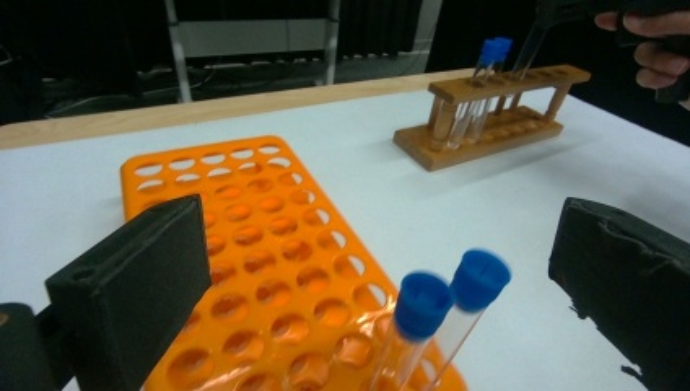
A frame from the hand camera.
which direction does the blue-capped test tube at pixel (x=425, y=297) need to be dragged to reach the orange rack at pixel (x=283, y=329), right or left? Left.
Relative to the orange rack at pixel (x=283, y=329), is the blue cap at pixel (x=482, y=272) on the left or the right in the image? Right.
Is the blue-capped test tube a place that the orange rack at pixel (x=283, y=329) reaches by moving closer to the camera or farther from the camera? Closer.
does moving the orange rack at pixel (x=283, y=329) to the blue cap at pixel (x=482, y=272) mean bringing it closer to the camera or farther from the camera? Closer.
